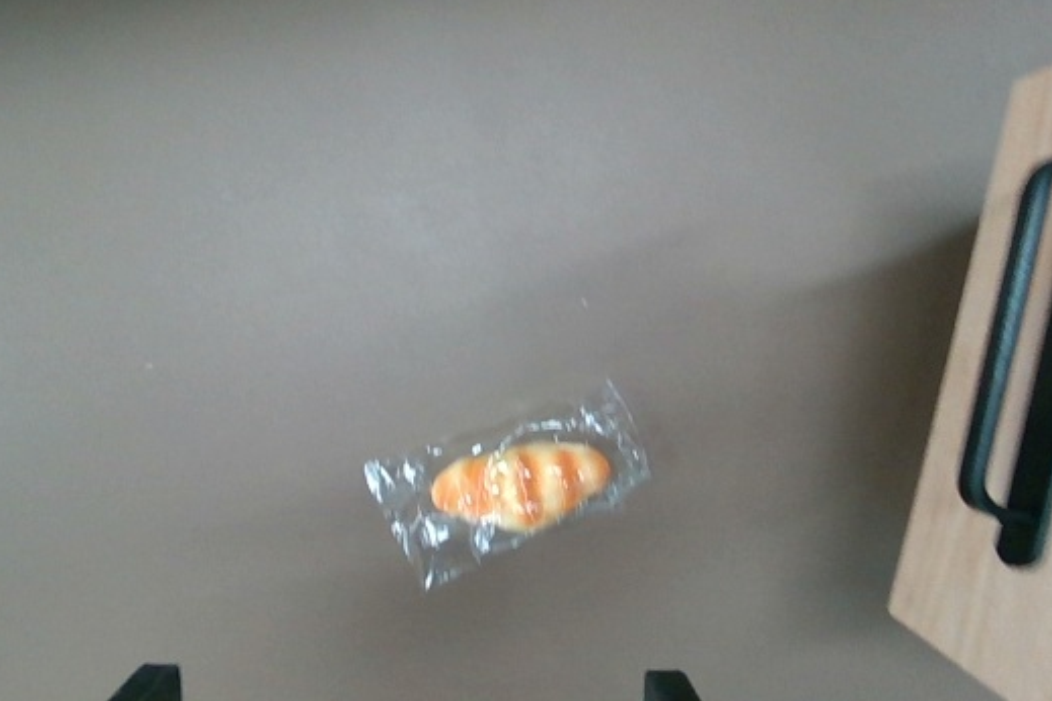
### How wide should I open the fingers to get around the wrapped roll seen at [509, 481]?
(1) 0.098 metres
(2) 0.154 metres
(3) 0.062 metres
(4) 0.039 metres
(3)

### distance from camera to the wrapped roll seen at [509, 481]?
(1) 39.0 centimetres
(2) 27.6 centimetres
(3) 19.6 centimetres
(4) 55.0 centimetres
(4)

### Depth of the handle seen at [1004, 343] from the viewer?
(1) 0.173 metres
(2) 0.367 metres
(2)

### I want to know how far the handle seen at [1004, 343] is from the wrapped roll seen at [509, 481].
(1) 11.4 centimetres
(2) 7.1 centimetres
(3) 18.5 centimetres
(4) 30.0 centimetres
(4)

